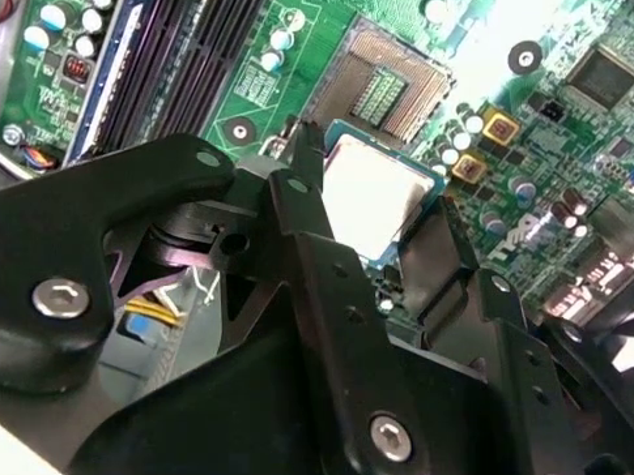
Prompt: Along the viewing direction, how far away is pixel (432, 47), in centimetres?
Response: Pixel (432, 47) appears at a camera distance of 17.5 cm.

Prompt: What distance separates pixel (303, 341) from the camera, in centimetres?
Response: Pixel (303, 341) lies at roughly 7.7 cm from the camera.

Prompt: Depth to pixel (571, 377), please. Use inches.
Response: Along the camera's viewing axis, pixel (571, 377) is 4.3 in out.

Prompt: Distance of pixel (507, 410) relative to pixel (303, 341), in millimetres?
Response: As the crow flies, pixel (303, 341) to pixel (507, 410) is 34 mm.

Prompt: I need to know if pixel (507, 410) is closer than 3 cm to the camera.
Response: No

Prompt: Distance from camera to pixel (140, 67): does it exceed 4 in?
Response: Yes

